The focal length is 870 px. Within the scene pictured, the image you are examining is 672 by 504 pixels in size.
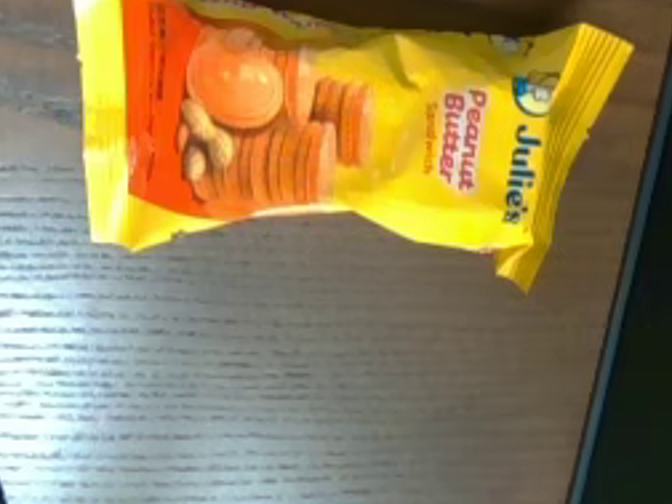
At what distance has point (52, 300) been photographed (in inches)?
8.75

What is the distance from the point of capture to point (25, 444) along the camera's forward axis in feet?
0.767

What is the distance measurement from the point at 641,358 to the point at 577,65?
0.280 feet

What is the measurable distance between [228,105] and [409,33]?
4.6 centimetres

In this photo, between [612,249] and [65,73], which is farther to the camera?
[612,249]

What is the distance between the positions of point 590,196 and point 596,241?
1.4 cm

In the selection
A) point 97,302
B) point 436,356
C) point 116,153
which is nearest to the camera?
point 116,153

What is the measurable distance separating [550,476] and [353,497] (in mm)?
62

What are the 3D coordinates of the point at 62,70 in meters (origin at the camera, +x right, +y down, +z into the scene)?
(-0.063, -0.042, 0.204)

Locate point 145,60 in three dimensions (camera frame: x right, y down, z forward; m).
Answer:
(-0.041, -0.041, 0.188)

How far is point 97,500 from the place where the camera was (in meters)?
0.242

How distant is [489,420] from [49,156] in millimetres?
142

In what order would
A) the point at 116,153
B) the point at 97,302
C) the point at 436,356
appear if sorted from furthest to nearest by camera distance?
the point at 436,356 → the point at 97,302 → the point at 116,153

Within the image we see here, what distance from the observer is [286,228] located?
0.226 m

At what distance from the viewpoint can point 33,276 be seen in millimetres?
219

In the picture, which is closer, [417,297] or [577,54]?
[577,54]

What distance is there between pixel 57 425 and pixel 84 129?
0.260ft

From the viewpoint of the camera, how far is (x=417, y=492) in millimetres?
259

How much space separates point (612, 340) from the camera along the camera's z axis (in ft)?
0.819

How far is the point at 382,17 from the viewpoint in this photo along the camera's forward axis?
0.211m

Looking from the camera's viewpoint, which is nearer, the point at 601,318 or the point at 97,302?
the point at 97,302

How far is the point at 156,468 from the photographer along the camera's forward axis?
0.796ft

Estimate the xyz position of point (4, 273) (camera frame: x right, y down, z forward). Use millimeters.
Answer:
(-81, 5, 218)
